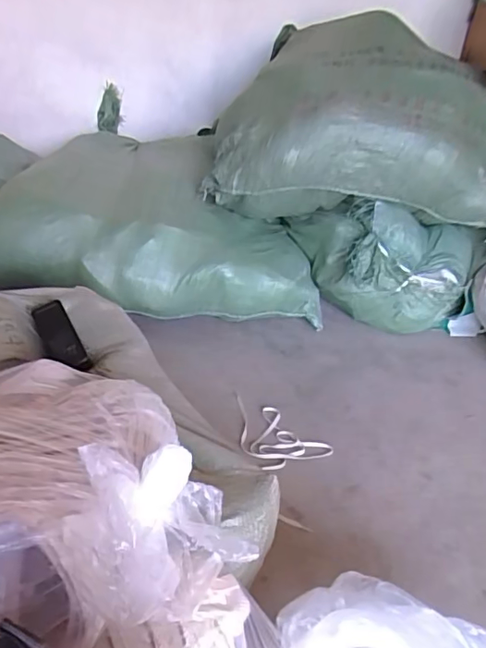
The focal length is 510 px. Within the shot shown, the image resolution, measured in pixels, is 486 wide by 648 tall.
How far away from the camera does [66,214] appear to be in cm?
125.6

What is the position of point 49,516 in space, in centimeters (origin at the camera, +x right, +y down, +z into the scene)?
(-15.0, 14.9, 38.2)

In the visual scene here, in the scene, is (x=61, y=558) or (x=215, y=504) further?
(x=215, y=504)

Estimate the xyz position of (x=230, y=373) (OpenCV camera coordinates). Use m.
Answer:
(-0.030, 0.118, 1.197)

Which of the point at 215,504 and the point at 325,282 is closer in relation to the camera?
the point at 215,504

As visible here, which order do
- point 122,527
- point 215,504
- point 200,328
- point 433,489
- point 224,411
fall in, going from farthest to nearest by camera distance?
point 200,328 > point 224,411 > point 433,489 > point 215,504 > point 122,527

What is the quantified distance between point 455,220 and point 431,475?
2.433 ft

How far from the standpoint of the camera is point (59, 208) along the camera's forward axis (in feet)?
4.178

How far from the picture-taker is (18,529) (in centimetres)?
37.4

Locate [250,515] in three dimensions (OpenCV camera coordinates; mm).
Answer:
(9, 229, 600)

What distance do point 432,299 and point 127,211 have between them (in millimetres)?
873

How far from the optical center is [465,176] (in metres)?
1.332

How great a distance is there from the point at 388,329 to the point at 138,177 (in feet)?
2.866

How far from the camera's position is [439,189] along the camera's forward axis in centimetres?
133.8

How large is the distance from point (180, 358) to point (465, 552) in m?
0.726

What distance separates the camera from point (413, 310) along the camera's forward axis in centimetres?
139.7

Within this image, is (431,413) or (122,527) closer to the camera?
(122,527)

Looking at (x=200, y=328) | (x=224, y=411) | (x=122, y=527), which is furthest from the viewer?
(x=200, y=328)

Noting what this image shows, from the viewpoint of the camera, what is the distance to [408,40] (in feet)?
4.571

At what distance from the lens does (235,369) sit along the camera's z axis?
1.218 meters

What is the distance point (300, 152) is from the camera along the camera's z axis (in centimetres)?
130.1

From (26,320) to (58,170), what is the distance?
33.43 inches

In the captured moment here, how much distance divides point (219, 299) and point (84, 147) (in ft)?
2.504
